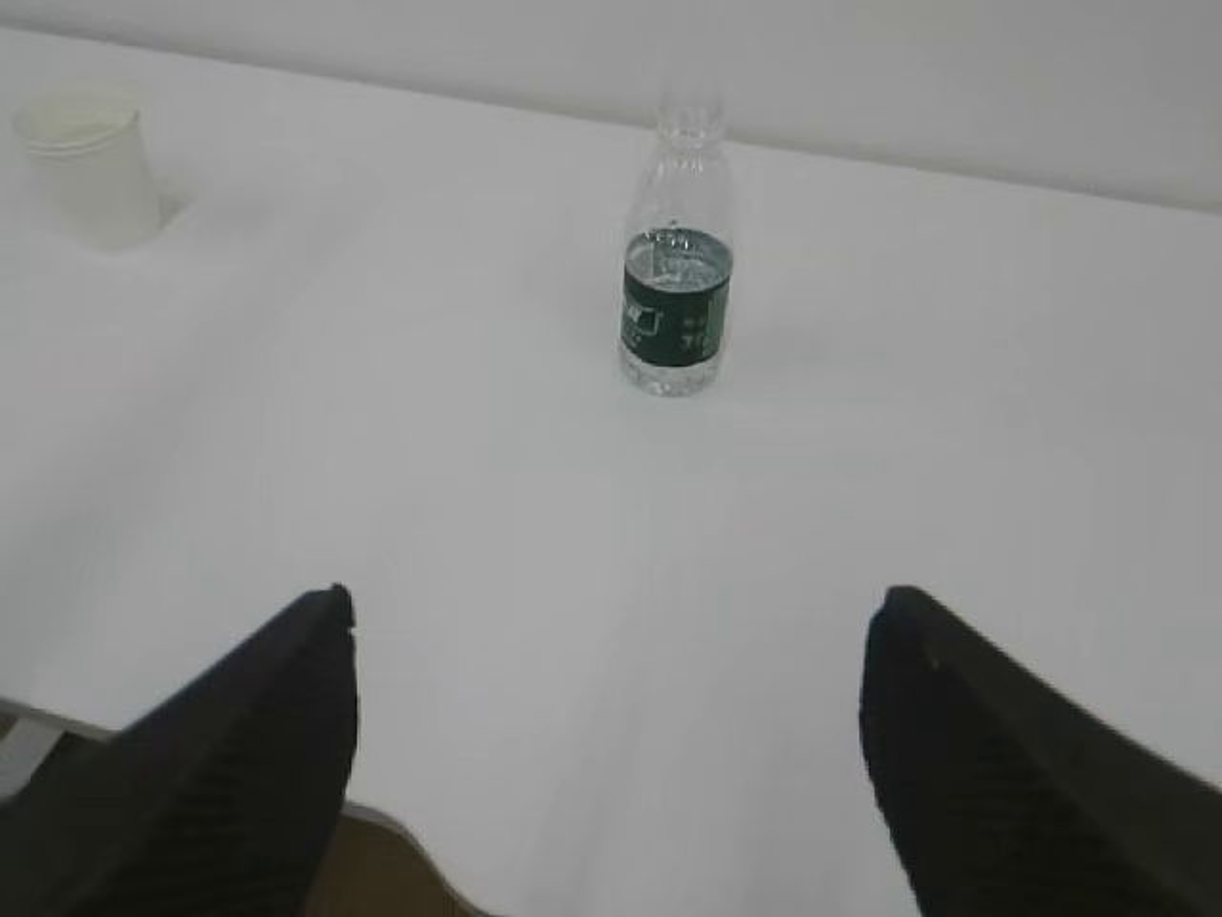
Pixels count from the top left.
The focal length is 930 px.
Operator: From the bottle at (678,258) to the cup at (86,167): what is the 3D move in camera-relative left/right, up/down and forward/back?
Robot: Left by 35.9cm, then up by 7.5cm, then forward by 11.1cm.
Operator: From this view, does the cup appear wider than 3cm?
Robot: Yes.
